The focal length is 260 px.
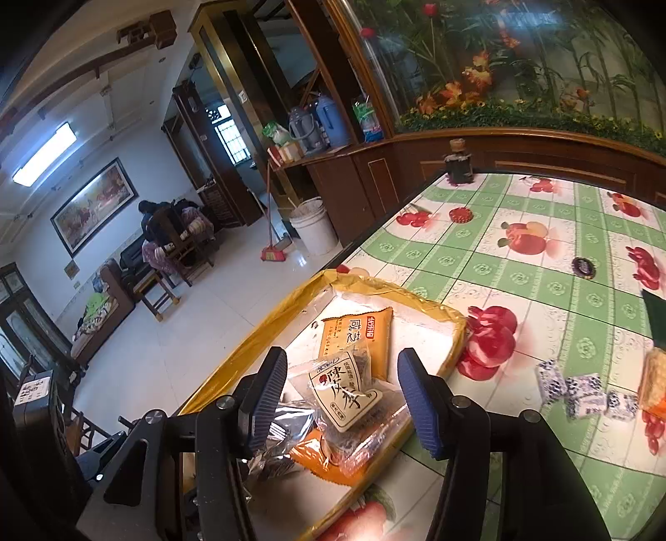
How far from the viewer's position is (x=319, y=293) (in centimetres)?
31.3

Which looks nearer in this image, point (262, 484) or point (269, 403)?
point (269, 403)

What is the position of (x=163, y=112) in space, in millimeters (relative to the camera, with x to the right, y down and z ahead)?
(-2972, -2935, 2791)

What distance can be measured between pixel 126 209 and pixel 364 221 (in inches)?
175.39

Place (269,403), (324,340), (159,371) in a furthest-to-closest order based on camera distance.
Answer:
(159,371) → (324,340) → (269,403)

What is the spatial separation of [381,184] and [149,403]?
2273mm

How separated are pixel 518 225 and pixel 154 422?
1.407ft

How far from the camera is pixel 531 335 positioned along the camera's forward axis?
0.618 feet

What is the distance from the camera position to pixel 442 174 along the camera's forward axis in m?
0.519

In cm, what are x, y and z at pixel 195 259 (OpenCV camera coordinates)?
(-189.7, -36.4, 298.0)

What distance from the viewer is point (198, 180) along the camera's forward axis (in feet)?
12.451

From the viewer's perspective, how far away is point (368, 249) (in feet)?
1.246

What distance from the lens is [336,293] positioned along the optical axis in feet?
1.045

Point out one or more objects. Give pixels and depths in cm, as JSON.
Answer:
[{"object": "yellow-rimmed tray", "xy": [454, 333], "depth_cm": 19.2}, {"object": "small dark jar", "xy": [458, 162], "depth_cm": 44.0}, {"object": "Chinese label", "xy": [346, 391], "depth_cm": 16.7}, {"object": "green fruit-print tablecloth", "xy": [520, 258], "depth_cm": 26.0}]

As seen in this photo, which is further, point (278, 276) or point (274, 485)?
point (278, 276)

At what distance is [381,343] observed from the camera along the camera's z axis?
9.13 inches

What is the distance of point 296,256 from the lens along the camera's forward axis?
7.186 feet

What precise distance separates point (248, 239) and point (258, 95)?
1838 millimetres
